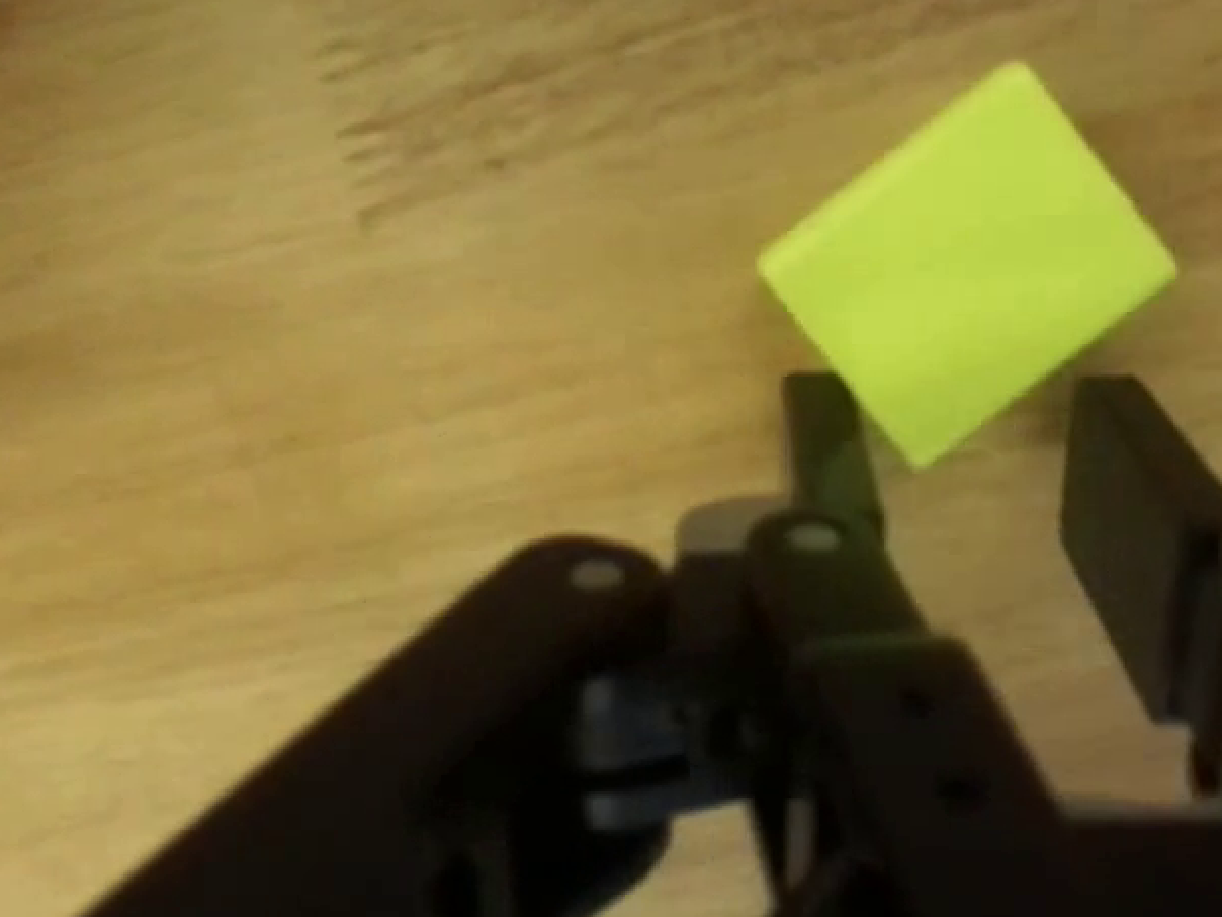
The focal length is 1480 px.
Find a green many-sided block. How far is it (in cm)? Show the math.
Position in the image: (974, 262)
Endpoints: (832, 368), (1099, 164)
Size in pixels = √((1099 - 832)² + (368 - 164)²) = 336 px
Physical size ≈ 3.4 cm
Depth = focal length · physical size / size in pixels = 1480 · 3.4 / 336 = 15.0 cm
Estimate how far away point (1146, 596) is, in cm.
14.5
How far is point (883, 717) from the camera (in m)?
0.095
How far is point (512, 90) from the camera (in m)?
0.175
